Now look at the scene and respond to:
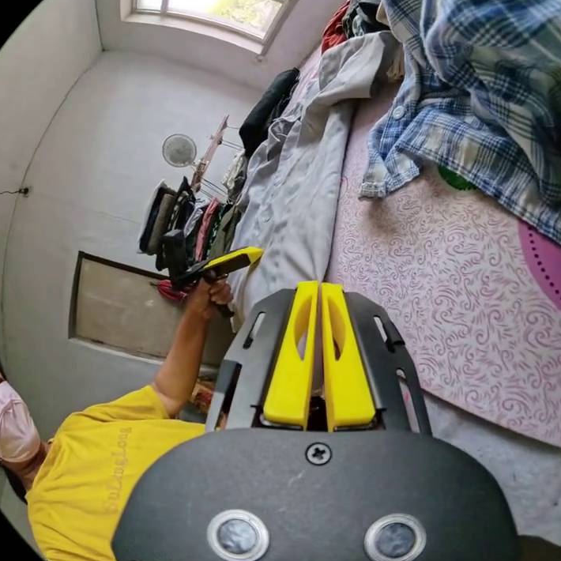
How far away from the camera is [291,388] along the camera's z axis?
0.214 feet

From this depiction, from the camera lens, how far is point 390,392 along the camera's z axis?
0.059 meters

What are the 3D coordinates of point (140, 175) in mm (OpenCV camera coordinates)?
(-1373, -978, 1789)

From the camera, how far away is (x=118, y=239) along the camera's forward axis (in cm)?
179.0

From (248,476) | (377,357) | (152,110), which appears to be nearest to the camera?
(248,476)

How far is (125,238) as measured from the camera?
5.947 feet

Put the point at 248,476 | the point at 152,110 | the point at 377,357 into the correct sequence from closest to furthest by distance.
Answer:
1. the point at 248,476
2. the point at 377,357
3. the point at 152,110

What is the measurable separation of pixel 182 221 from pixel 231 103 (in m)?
1.824

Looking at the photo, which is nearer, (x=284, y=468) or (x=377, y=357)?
(x=284, y=468)

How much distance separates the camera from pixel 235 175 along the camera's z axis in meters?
1.414

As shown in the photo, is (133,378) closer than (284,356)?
No

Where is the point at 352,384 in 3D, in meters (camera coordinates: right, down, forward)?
(0.022, 0.033, 0.064)

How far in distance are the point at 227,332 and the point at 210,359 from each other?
37.7 cm

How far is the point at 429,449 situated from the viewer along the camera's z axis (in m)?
0.037

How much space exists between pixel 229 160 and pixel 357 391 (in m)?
2.144

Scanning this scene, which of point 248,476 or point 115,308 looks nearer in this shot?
point 248,476

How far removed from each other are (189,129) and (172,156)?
104.5 centimetres

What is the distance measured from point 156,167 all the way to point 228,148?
73.6 cm

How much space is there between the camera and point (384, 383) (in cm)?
6.2

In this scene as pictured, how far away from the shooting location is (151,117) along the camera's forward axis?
171.8 cm

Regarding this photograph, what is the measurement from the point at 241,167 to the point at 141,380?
7.232 ft

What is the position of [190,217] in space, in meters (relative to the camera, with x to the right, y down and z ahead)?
(-0.470, -0.320, 1.089)

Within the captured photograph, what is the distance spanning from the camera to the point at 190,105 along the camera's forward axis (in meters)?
1.830
